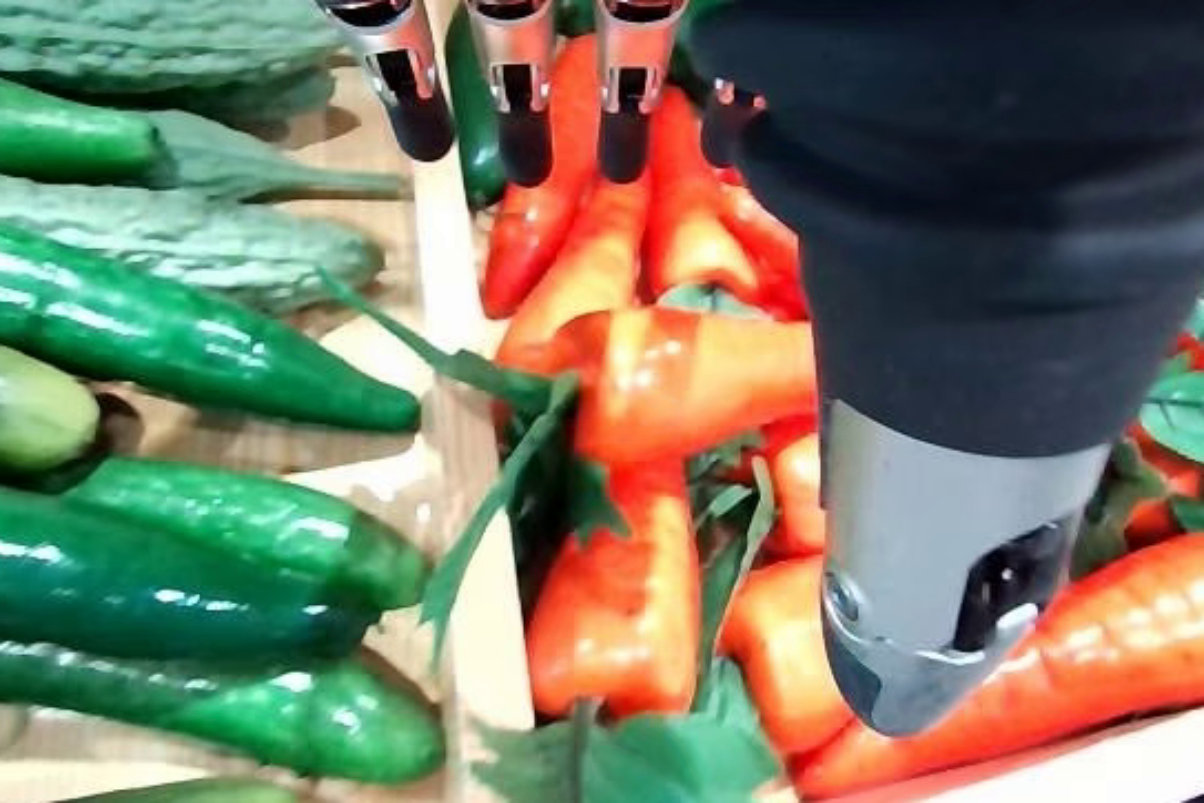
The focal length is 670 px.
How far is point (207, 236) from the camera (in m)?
0.21
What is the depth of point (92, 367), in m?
0.19
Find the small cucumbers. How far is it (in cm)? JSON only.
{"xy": [111, 320], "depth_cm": 18.5}
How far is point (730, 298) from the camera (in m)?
0.24
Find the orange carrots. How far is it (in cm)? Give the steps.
Location: (641, 409)
Endpoints: (668, 310), (687, 453)
Span in pixels = √((687 - 668)² + (453 - 310)²) = 144 px
Real span ≈ 3.9 cm
Depth = focal length × real span / span in pixels = 670 × 3.9 / 144 = 18.1 cm
